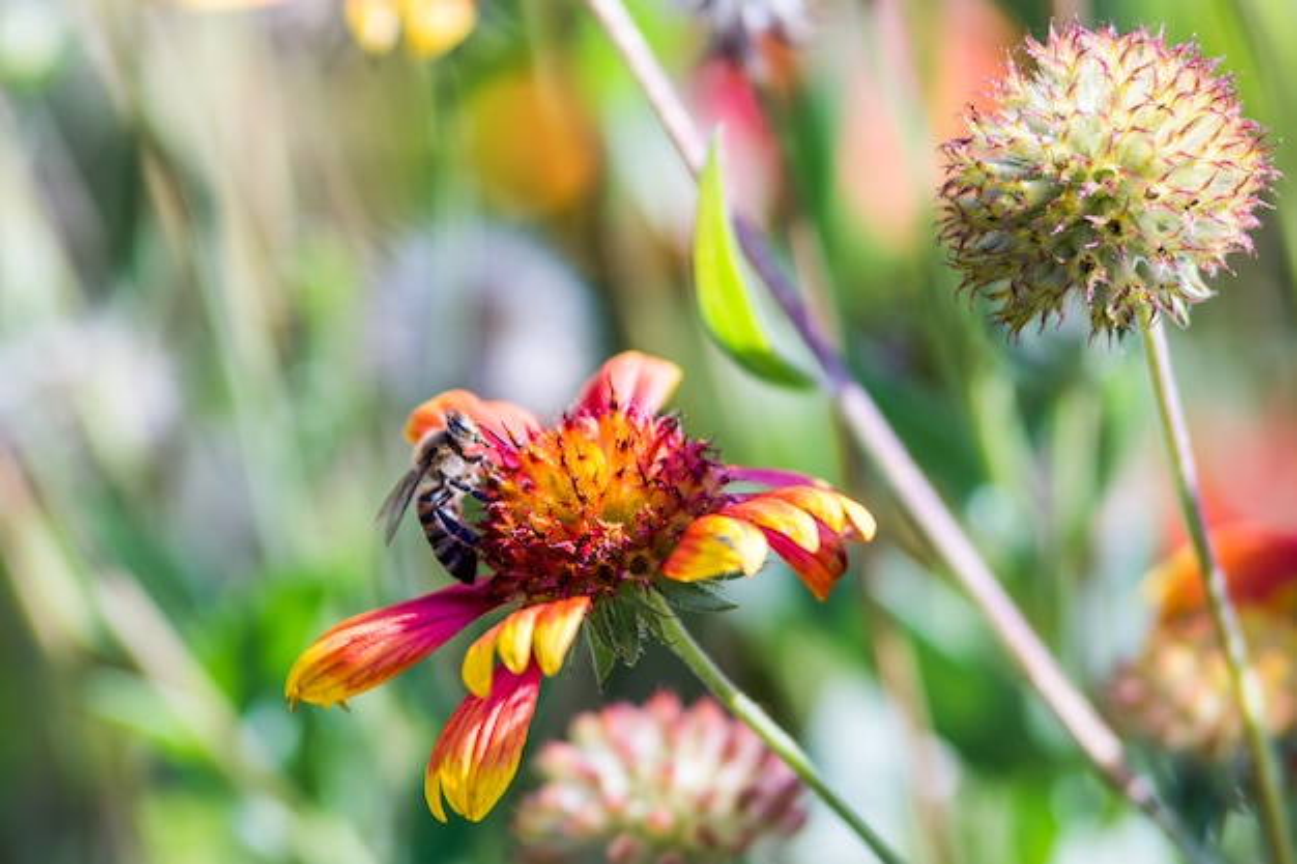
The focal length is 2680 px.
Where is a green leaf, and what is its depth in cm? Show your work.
Location: (730, 284)
Endpoints: (713, 135), (761, 378)
Apparent span = √((761 − 713)² + (378 − 135)²) = 248 px
Actual span ≈ 1.9 cm
Depth = focal length × actual span / apparent span = 2680 × 1.9 / 248 = 20.5 cm
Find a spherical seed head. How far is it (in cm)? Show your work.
Location: (1103, 181)
Endpoints: (954, 260), (1235, 110)
Apparent span = √((1235 − 954)² + (260 − 110)²) = 319 px
Actual span ≈ 2.2 cm
Depth = focal length × actual span / apparent span = 2680 × 2.2 / 319 = 18.5 cm
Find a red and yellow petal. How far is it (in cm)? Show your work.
Location: (382, 643)
Endpoints: (284, 693), (487, 593)
Apparent span = √((487 − 284)² + (693 − 593)²) = 226 px
Actual span ≈ 1.7 cm
Depth = focal length × actual span / apparent span = 2680 × 1.7 / 226 = 20.2 cm
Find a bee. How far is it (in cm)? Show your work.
Location: (442, 494)
Endpoints: (442, 564), (448, 411)
Apparent span = √((448 − 442)² + (564 − 411)²) = 153 px
Actual span ≈ 1.3 cm
Depth = focal length × actual span / apparent span = 2680 × 1.3 / 153 = 22.8 cm
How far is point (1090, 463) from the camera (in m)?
0.28
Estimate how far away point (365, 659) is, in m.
0.20
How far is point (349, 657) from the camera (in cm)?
19.5
